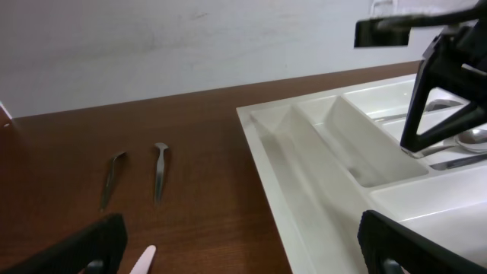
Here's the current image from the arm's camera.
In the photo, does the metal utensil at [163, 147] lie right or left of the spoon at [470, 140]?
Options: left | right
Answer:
left
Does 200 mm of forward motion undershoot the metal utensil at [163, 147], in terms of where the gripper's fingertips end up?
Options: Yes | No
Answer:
Yes
